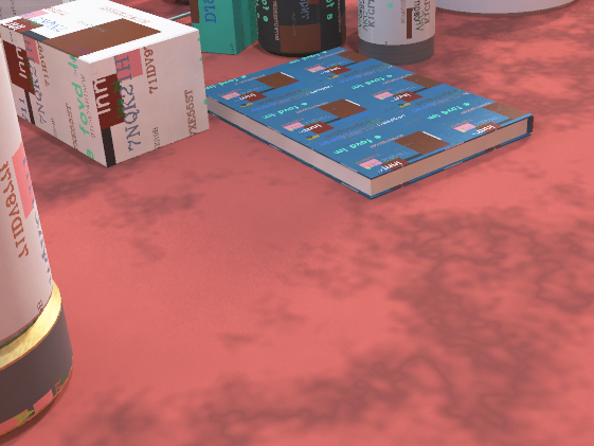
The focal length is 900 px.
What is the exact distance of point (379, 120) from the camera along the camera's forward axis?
1.704ft

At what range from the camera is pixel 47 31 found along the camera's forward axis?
0.537 meters

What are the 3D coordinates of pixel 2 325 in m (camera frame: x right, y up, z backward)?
(-0.100, -0.035, -0.301)

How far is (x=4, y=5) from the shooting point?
26.82 inches

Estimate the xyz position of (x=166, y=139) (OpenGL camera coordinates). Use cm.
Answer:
(-7.8, 5.0, -53.4)

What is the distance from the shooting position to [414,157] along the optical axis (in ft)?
1.555

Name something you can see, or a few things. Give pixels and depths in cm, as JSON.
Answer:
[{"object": "book", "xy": [364, 119], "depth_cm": 52.2}, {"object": "box", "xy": [106, 77], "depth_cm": 49.2}]

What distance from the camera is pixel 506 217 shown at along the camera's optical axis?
0.439m

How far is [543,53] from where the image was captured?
636mm

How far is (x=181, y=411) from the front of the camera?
327mm

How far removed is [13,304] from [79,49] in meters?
0.238

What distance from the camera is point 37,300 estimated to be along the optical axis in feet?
1.030

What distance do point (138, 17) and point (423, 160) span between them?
202 mm
